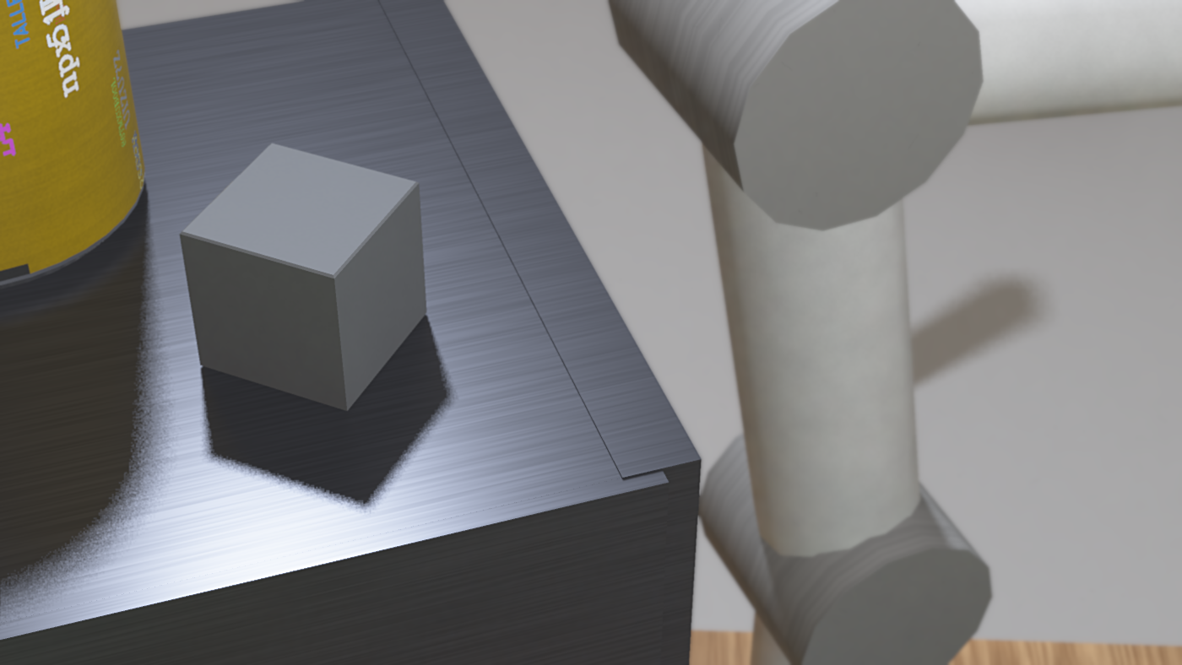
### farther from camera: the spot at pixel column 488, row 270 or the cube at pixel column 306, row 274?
spot at pixel column 488, row 270

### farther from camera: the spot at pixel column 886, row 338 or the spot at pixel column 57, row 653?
spot at pixel column 886, row 338

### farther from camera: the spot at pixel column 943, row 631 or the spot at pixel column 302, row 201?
spot at pixel column 943, row 631

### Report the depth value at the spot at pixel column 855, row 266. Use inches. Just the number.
25.6

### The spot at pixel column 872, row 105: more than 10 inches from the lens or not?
Yep.

